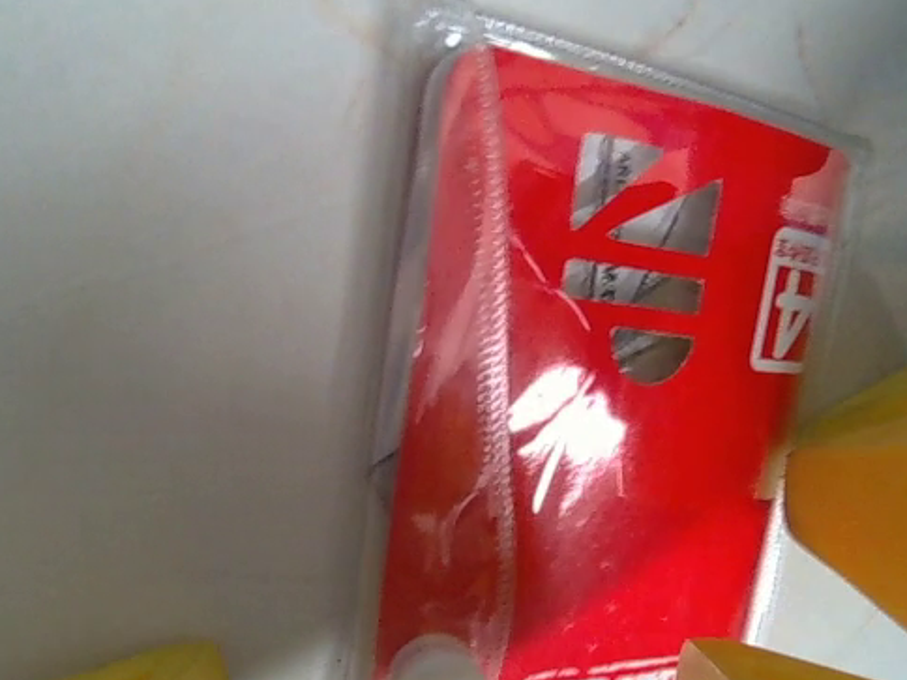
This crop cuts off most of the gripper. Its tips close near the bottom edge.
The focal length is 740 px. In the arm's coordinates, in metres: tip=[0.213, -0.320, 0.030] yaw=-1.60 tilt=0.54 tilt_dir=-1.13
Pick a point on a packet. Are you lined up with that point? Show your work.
Packet: at (589, 480)
Going straight down, the gripper lands at: (427, 652)
Error right in the picture ≈ 0.025 m
Error up in the picture ≈ 0.020 m
Picture right, in the arm's axes = (cos(yaw), sin(yaw)) = (cos(-1.60), sin(-1.60)) = (-0.029, -1.000)
Picture up, in the arm's axes = (-sin(yaw), cos(yaw)) = (1.000, -0.029)
Move = error right × picture right + error up × picture up = 0.025 × (-0.029, -1.000) + 0.020 × (1.000, -0.029) = (0.019, -0.026) m
New position = tip + move = (0.213, -0.320) + (0.019, -0.026) = (0.232, -0.346) m
Length of the move = √(0.019² + (-0.026)²) = 0.032 m
Lined up (within 0.02 m)? 0.032 ≥ 0.02, so no
